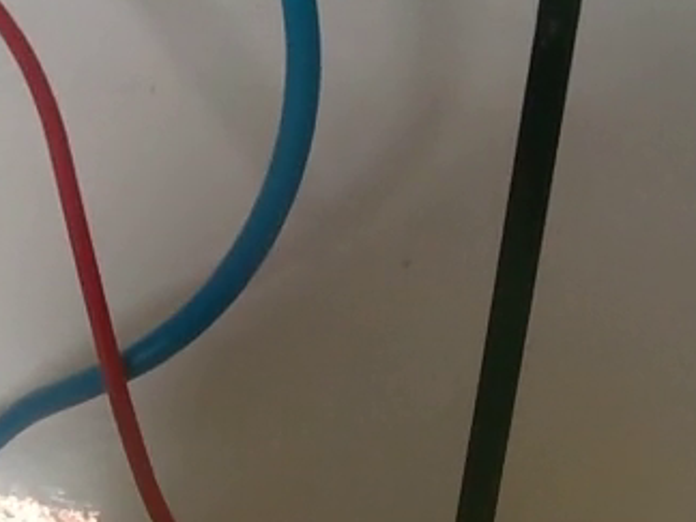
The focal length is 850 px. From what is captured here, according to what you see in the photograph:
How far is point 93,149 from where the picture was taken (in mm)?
91

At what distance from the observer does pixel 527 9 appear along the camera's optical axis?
0.083 meters

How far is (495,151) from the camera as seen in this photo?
8.6 cm

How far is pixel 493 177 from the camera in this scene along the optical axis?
86mm

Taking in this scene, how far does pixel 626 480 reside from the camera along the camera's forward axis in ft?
0.291

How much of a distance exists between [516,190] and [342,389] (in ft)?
0.090

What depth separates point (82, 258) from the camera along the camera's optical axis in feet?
0.303

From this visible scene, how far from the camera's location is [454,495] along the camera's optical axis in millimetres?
91

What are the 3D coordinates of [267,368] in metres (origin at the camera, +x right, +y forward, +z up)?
(-0.009, 0.092, -0.012)

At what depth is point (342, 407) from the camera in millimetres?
91

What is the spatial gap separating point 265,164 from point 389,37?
0.70 inches

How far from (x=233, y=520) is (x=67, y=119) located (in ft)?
0.158

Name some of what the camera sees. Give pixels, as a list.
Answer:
- red wire [67,183]
- blue wire [303,76]

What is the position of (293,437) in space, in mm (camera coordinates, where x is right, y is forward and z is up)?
(-6, 92, -19)

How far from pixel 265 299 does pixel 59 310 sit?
0.079ft
